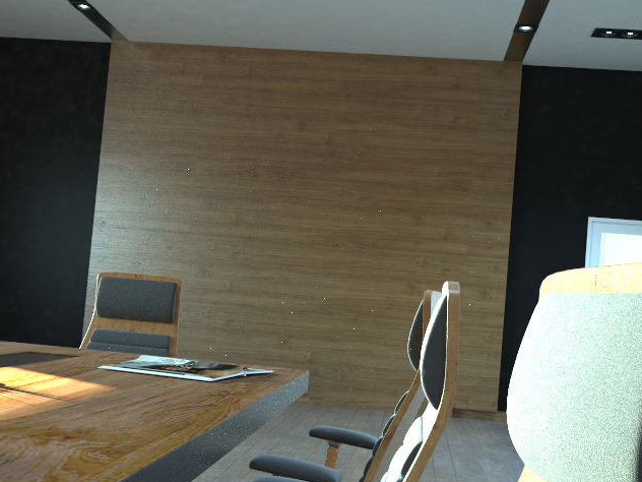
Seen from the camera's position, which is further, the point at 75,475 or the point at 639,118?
the point at 639,118

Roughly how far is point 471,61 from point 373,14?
5.33 ft

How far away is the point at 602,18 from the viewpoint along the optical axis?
7.86 meters

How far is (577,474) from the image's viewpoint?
0.73 meters

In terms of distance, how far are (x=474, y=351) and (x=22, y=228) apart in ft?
16.7

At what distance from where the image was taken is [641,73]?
935 centimetres

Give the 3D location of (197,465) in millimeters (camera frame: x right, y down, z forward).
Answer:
(-235, 426, 1707)

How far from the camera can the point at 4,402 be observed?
1919 millimetres

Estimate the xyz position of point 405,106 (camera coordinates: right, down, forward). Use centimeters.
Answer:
(89, -141, 947)

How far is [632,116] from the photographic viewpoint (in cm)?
932

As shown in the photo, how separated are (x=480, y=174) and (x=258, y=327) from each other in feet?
9.24

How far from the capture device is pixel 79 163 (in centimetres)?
989

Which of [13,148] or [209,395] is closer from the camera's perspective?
[209,395]

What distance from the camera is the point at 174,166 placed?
9675 millimetres

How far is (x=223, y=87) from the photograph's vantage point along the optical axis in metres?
9.69

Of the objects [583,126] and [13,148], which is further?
[13,148]

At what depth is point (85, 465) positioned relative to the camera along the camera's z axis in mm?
1336

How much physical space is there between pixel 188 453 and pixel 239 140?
26.8 ft

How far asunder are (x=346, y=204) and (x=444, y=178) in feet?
3.44

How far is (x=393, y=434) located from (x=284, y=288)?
7.26 meters

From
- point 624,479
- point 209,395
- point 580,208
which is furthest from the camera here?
point 580,208

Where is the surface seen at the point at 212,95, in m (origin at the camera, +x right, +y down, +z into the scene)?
(-1.17, -1.57, 9.70)

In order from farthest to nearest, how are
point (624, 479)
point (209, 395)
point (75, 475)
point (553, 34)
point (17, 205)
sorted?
1. point (17, 205)
2. point (553, 34)
3. point (209, 395)
4. point (75, 475)
5. point (624, 479)
